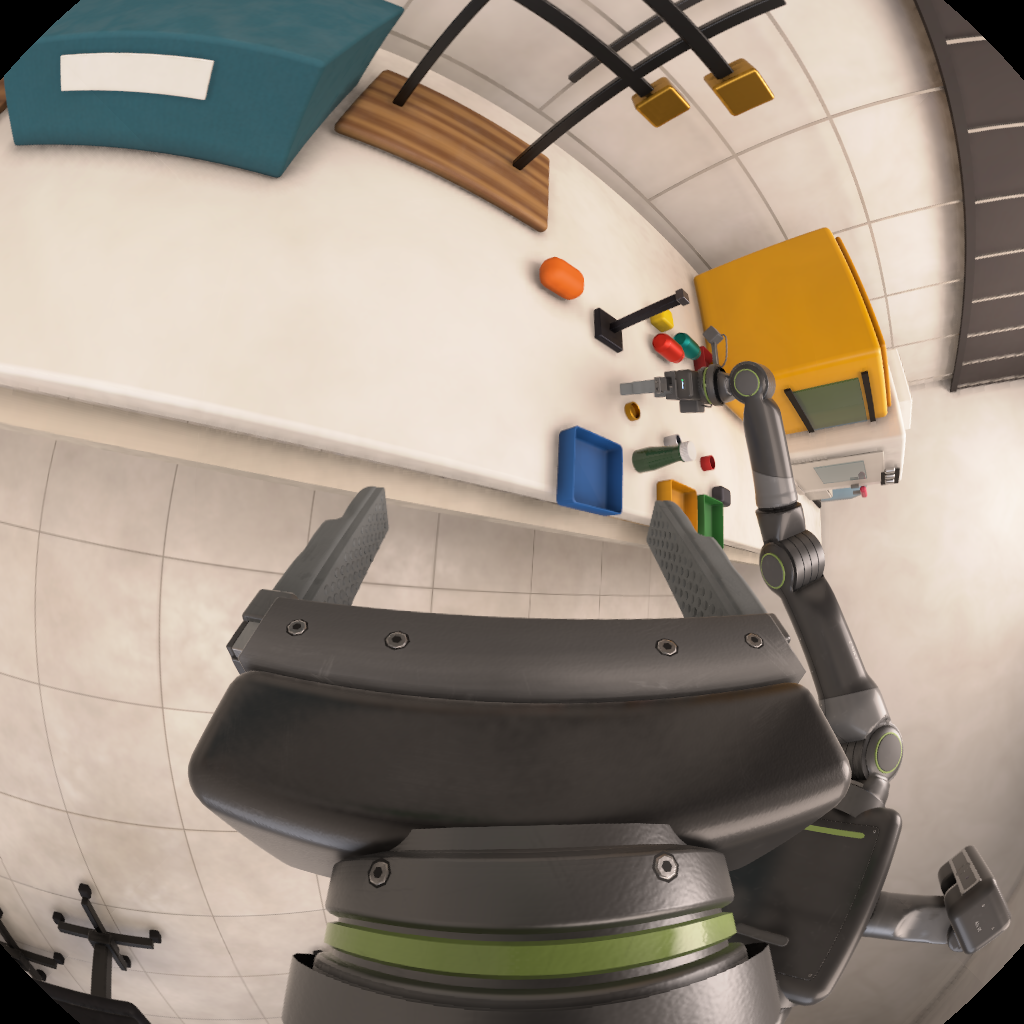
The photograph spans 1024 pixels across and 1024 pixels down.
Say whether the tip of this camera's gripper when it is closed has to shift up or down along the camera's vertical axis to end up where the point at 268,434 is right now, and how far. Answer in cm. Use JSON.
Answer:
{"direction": "up", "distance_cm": 8.5}

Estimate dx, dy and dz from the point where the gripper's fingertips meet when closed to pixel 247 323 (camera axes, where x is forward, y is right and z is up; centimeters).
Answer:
(16.4, -28.1, 19.9)

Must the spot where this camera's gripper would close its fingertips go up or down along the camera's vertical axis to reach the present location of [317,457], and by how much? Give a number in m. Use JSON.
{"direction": "up", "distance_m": 0.064}

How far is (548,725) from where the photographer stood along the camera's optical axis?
0.178 ft

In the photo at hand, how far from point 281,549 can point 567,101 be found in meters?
1.580

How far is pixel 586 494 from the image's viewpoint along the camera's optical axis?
613 mm

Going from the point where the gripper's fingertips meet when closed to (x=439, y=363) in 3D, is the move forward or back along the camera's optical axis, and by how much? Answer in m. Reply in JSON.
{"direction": "forward", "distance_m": 0.310}

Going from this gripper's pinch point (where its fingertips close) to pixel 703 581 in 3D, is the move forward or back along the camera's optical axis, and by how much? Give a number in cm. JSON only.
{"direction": "back", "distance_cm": 5.0}

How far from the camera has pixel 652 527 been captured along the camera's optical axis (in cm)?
16.2

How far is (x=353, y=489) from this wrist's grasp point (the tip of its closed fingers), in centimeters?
35.0

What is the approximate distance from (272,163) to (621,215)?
871mm

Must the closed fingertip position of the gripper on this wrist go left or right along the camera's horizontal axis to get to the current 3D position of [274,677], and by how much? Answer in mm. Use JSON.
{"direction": "left", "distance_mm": 44}

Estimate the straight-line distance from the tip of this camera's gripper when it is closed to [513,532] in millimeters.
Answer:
1456

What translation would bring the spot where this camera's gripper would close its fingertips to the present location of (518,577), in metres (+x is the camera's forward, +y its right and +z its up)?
(1.449, 0.023, -0.263)

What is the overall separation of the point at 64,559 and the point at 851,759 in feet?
5.829

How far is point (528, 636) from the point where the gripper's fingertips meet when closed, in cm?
9.4

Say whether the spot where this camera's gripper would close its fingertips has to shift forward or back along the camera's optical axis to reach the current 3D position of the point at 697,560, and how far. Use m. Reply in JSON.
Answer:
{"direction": "back", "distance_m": 0.043}

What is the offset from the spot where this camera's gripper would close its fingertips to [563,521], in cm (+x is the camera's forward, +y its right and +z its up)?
(50.2, 8.2, -1.5)

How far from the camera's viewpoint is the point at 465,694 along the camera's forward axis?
6.0 cm

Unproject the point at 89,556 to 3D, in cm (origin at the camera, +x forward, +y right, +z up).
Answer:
(67.9, -118.3, -12.5)
